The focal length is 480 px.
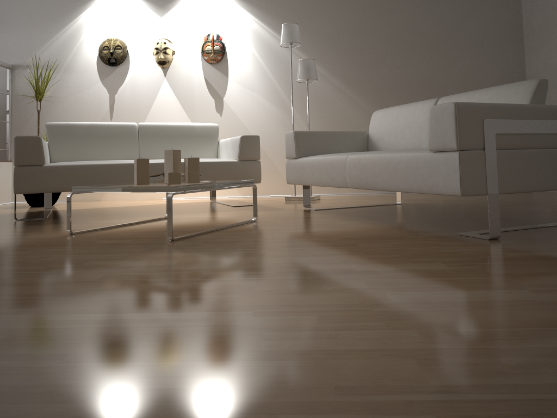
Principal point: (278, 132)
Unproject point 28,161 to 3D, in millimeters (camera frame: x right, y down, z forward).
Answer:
(-1690, 193, 3214)

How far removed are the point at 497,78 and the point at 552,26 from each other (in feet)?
2.40

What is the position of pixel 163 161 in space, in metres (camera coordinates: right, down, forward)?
(-0.87, 0.22, 3.58)

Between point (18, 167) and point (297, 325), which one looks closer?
point (297, 325)

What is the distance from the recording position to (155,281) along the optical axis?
4.69ft

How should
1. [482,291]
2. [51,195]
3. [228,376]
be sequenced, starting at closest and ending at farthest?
[228,376] → [482,291] → [51,195]

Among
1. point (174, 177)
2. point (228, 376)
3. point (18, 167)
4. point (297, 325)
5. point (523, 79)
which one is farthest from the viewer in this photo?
point (523, 79)

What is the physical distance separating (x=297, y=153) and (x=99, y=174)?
141 centimetres

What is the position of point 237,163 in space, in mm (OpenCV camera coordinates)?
(-327, 241, 3789)

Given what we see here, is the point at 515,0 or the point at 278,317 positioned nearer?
the point at 278,317

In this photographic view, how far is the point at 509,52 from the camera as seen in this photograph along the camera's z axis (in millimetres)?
4997

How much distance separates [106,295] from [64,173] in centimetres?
226

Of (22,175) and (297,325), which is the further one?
(22,175)

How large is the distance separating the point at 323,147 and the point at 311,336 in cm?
258

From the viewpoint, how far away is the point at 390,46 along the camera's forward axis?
5.05m

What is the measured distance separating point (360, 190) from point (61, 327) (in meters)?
4.15

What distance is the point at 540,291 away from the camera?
1207 millimetres

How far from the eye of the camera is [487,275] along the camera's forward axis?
54.4 inches

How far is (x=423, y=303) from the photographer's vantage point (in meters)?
1.13

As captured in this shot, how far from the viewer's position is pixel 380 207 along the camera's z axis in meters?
3.48

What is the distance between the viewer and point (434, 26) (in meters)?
5.04

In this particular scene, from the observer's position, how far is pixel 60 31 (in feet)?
17.1

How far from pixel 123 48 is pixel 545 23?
168 inches
